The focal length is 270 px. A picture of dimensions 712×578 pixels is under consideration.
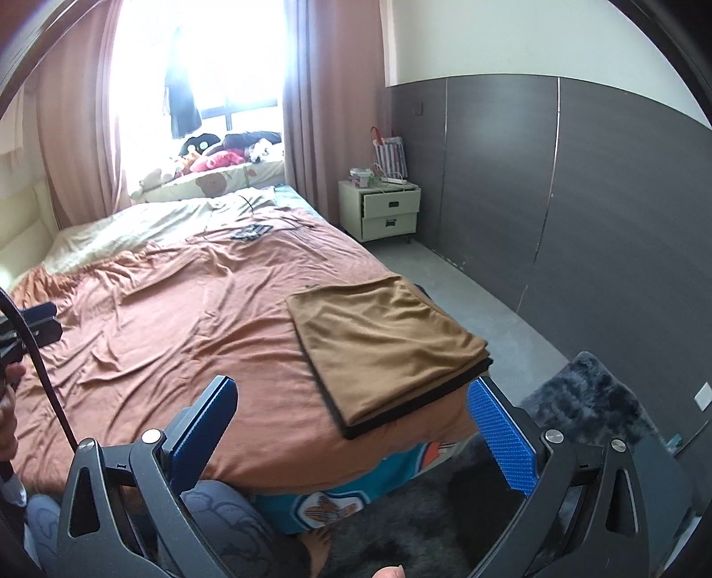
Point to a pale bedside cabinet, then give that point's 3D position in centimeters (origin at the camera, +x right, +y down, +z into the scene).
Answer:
(385, 214), at (24.4, -59.3, 190.0)

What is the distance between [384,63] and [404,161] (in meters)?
0.904

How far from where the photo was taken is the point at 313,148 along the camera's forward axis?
5.937ft

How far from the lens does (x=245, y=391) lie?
1.401 ft

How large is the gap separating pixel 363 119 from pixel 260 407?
2.151 meters

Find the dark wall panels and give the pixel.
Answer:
(579,200)

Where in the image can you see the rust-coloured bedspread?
[178,320]

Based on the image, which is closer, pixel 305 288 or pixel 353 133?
pixel 305 288

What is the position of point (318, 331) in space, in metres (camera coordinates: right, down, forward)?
(-0.060, 0.062, 0.519)

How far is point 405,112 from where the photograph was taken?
173.9 centimetres

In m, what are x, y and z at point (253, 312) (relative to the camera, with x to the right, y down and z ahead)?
(-0.214, 0.032, 0.590)

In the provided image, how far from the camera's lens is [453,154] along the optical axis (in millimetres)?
1536

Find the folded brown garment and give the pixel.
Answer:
(387, 343)

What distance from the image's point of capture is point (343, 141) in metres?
1.880

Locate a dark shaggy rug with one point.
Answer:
(579, 400)

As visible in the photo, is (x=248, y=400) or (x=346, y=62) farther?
(x=346, y=62)

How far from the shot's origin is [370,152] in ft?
6.610

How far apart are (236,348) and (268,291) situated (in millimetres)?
195

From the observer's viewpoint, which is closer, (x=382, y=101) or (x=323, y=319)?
(x=323, y=319)

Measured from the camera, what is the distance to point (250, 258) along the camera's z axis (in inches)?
31.71

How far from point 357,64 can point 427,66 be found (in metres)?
0.562

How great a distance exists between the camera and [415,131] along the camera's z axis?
1.740 meters
